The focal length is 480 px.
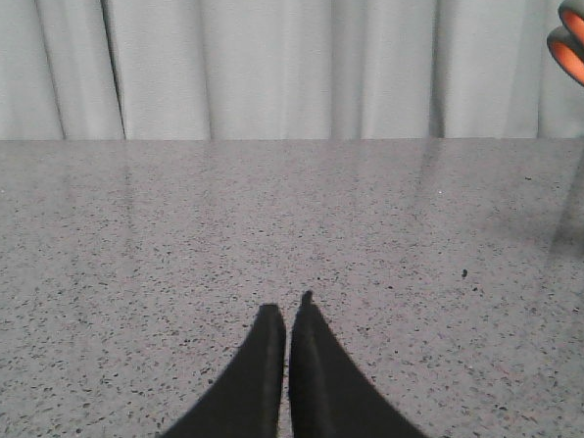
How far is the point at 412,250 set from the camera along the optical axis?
0.355 m

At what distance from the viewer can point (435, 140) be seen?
63.6cm

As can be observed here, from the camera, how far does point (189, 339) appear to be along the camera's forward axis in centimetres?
26.0

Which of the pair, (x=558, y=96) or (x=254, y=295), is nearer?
(x=254, y=295)

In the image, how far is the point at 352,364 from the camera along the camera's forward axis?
0.088 metres

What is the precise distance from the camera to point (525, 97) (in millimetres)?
639

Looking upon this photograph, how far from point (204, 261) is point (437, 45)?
0.465 metres

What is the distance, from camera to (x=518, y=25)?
0.592 meters

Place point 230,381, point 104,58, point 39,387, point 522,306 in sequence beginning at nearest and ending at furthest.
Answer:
point 230,381, point 39,387, point 522,306, point 104,58

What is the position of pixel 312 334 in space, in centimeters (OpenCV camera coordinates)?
(0.4, 2.3, 9.6)

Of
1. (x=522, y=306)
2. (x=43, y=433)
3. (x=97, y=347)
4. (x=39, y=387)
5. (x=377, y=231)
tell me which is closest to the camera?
(x=43, y=433)

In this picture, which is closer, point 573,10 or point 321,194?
point 573,10

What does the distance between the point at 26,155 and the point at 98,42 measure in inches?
5.87

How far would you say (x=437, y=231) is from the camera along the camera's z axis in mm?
385

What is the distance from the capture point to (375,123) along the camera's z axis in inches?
24.90

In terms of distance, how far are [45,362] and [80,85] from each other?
414 mm

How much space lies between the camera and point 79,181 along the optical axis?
18.32 inches

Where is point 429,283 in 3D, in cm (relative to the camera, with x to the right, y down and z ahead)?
(8.9, 4.2, 31.4)

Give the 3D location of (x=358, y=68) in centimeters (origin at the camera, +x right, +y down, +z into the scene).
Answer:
(8.6, -19.6, 62.3)

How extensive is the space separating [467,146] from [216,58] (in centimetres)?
33.5

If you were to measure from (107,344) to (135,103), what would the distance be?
0.395 meters

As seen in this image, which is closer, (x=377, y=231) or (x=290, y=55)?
(x=377, y=231)

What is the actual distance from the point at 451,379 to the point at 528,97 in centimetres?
52.6
